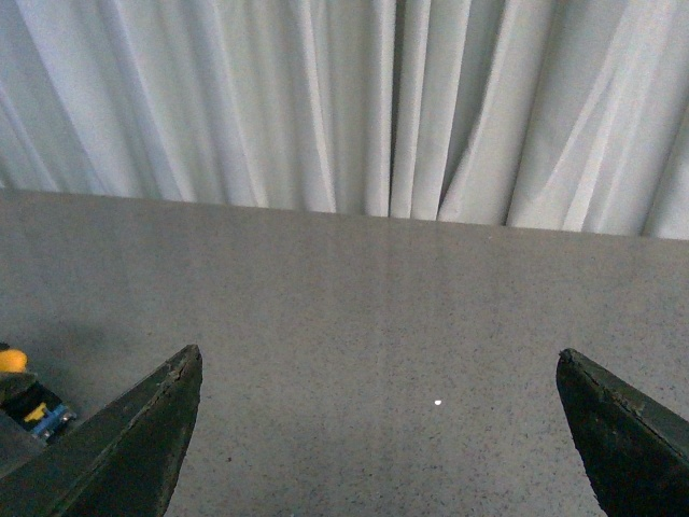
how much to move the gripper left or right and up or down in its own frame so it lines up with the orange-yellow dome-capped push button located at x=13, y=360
0.260 m left, then 0.155 m down
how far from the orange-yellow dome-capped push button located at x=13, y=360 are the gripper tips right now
about 0.345 m
